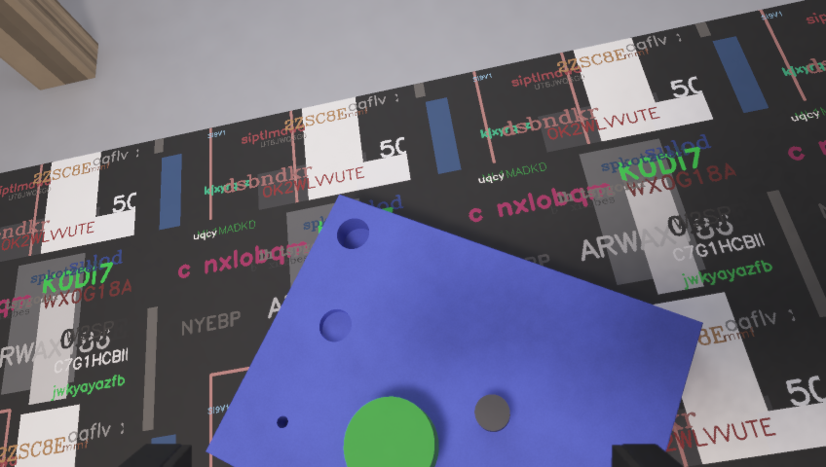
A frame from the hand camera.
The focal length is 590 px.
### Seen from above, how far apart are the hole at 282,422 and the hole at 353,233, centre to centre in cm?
10.6 centimeters.

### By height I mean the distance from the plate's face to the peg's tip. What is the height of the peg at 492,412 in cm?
0.8 centimeters.

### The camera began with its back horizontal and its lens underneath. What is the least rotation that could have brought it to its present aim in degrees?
24 deg.

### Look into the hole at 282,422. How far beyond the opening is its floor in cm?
1.2 centimeters.

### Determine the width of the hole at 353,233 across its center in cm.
1.9 centimeters.

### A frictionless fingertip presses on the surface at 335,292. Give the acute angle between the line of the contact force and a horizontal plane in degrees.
90 deg.

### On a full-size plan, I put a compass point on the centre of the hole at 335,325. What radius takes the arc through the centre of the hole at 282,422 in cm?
5.5 centimeters.

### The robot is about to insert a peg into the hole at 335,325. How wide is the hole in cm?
1.8 centimeters.

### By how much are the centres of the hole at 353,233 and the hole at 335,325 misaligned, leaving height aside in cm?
5.3 centimeters.

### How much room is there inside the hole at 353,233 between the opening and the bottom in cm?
1.5 centimeters.

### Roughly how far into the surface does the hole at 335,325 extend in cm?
0.6 centimeters.

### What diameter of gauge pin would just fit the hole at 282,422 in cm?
0.6 centimeters.

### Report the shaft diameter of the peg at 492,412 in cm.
1.7 centimeters.

